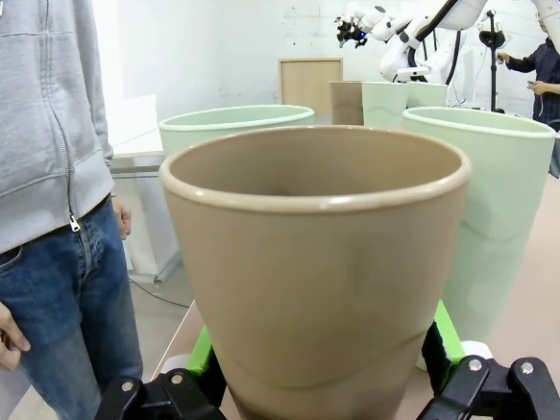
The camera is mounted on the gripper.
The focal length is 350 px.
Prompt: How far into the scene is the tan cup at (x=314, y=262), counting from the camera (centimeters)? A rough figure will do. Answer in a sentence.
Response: The estimated depth of the tan cup at (x=314, y=262) from the camera is 6 centimetres.

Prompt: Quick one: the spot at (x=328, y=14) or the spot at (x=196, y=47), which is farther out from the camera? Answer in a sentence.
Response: Between the spot at (x=196, y=47) and the spot at (x=328, y=14), the greater distance from the camera belongs to the spot at (x=328, y=14).

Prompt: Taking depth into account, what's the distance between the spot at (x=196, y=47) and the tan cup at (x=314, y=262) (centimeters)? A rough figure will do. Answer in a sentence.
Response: The tan cup at (x=314, y=262) lies at a distance from the spot at (x=196, y=47) of about 290 centimetres.

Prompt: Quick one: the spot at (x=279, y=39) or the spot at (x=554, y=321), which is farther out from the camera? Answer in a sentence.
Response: Given the spot at (x=554, y=321) and the spot at (x=279, y=39), the farther one from the lens is the spot at (x=279, y=39).

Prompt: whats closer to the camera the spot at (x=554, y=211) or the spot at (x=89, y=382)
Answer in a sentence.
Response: Looking at the spot at (x=554, y=211) and the spot at (x=89, y=382), what sits nearer the lens is the spot at (x=554, y=211).

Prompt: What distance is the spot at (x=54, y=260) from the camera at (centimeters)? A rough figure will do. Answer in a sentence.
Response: From the lens, the spot at (x=54, y=260) is about 43 centimetres away.

